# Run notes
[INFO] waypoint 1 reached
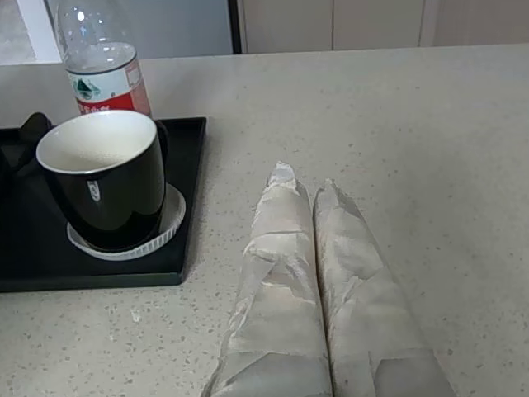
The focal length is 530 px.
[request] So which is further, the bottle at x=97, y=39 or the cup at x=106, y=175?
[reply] Measured from the camera, the farther of the bottle at x=97, y=39 and the cup at x=106, y=175 is the bottle.
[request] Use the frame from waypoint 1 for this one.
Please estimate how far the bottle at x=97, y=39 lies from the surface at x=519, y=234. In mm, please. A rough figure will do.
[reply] As the crow flies, the bottle at x=97, y=39 to the surface at x=519, y=234 is 379 mm.
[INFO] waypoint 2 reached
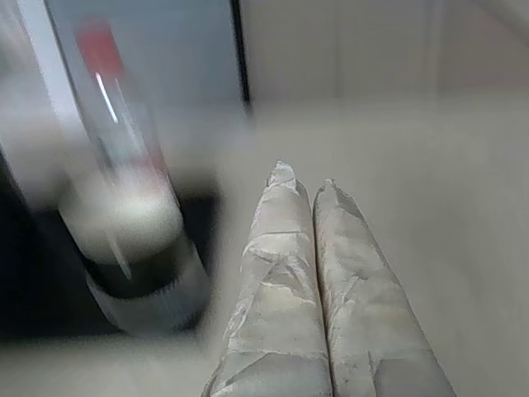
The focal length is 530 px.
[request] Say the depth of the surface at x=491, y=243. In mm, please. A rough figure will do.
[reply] The camera sees the surface at x=491, y=243 at a depth of 553 mm.
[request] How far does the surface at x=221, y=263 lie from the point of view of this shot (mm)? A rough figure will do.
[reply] The z-distance from the camera to the surface at x=221, y=263 is 562 mm.
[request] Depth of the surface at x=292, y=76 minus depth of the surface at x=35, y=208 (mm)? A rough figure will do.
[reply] In this image, the surface at x=292, y=76 is behind the surface at x=35, y=208 by roughly 1262 mm.
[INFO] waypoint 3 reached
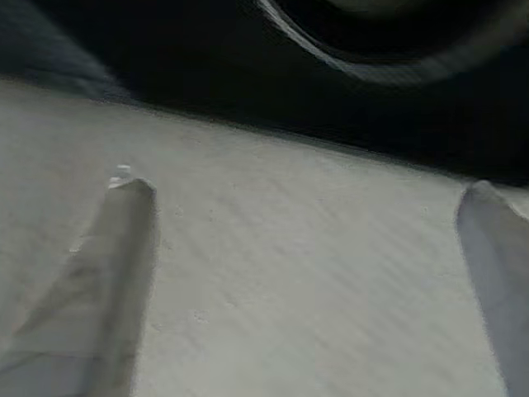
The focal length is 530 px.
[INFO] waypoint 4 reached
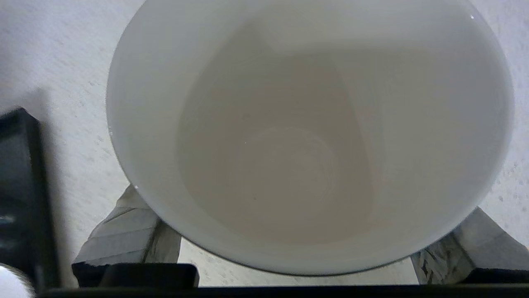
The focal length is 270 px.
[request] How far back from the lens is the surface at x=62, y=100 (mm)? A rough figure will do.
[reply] The range from the camera to the surface at x=62, y=100 is 234 mm.
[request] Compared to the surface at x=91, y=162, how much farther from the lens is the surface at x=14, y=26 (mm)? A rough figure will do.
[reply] The distance from the camera to the surface at x=14, y=26 exceeds that to the surface at x=91, y=162 by 57 mm.
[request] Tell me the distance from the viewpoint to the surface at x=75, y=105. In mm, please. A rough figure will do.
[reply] The surface at x=75, y=105 sits 231 mm from the camera.
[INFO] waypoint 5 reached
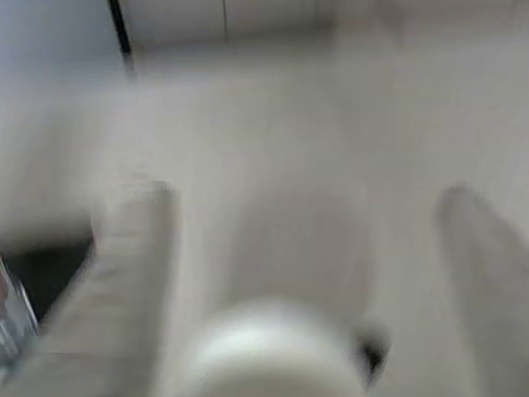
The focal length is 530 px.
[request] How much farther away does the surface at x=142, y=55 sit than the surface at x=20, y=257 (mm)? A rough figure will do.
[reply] The depth of the surface at x=142, y=55 exceeds that of the surface at x=20, y=257 by 1424 mm.
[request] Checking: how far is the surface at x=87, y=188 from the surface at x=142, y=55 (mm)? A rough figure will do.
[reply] The distance of the surface at x=87, y=188 from the surface at x=142, y=55 is about 1482 mm.
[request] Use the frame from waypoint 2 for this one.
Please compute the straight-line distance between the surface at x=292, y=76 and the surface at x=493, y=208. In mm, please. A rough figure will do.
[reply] As the crow flies, the surface at x=292, y=76 to the surface at x=493, y=208 is 1401 mm.
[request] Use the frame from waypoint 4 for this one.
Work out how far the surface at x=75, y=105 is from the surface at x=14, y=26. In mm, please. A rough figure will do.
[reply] Measured point to point, the surface at x=75, y=105 and the surface at x=14, y=26 are 129 mm apart.
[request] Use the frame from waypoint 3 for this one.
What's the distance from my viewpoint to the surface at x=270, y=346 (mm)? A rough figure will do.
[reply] In camera coordinates, the surface at x=270, y=346 has a depth of 170 mm.
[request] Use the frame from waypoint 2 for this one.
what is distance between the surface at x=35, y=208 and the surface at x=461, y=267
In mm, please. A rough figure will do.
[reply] The 3D distance between the surface at x=35, y=208 and the surface at x=461, y=267 comes to 497 mm.
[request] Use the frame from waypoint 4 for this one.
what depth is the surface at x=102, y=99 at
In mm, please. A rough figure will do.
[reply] The z-distance from the camera to the surface at x=102, y=99 is 230 mm.
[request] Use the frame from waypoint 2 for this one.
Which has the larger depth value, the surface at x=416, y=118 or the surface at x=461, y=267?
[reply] Between the surface at x=461, y=267 and the surface at x=416, y=118, the one that lies farther from the camera is the surface at x=416, y=118.
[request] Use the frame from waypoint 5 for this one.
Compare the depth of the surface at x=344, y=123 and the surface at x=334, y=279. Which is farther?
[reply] Out of the surface at x=344, y=123 and the surface at x=334, y=279, the one further from the camera is the surface at x=344, y=123.
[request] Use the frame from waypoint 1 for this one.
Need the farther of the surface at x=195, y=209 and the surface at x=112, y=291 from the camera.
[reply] Comparing the surface at x=112, y=291 and the surface at x=195, y=209, the more distant object is the surface at x=195, y=209.
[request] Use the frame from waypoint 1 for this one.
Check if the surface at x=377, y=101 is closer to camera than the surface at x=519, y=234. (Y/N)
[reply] N
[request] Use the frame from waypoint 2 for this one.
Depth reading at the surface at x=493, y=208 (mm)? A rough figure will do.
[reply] The z-distance from the camera to the surface at x=493, y=208 is 600 mm.
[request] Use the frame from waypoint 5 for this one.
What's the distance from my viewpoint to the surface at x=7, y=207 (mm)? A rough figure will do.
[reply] The surface at x=7, y=207 is at a depth of 418 mm.
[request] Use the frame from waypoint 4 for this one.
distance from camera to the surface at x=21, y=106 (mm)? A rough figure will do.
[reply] The camera depth at the surface at x=21, y=106 is 238 mm.
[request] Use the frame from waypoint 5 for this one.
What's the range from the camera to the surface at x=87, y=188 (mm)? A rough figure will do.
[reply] From the lens, the surface at x=87, y=188 is about 428 mm away.
